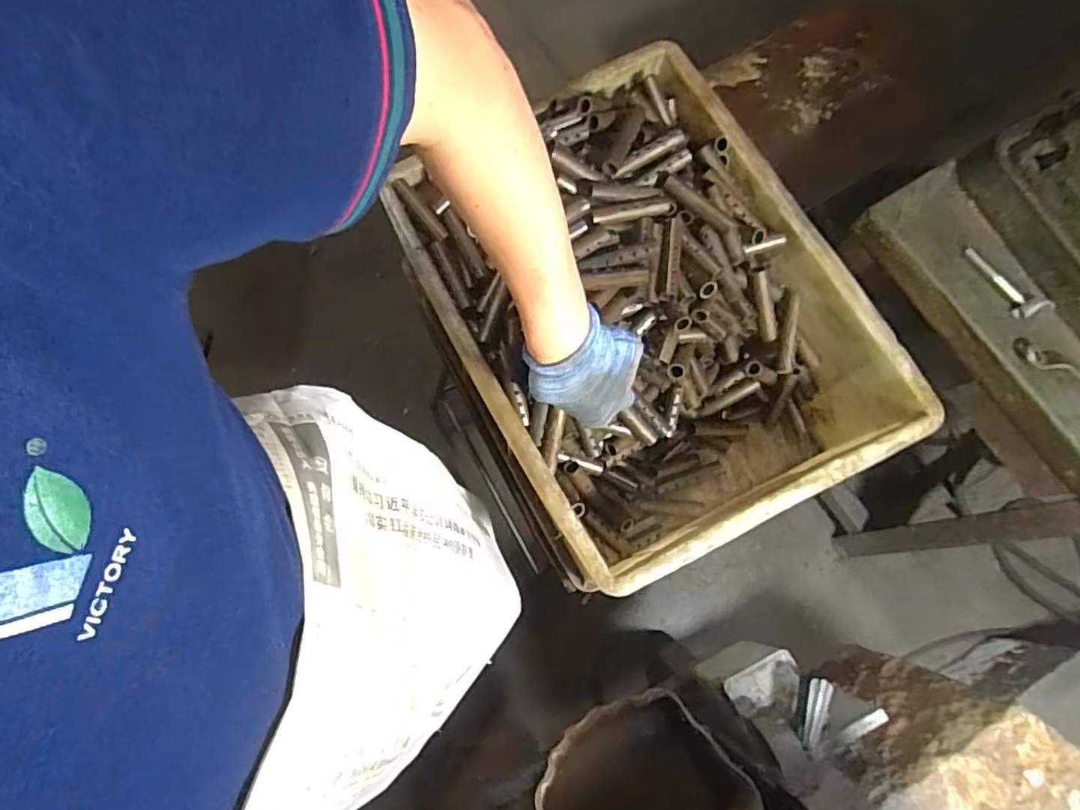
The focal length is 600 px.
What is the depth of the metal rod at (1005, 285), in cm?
74.0
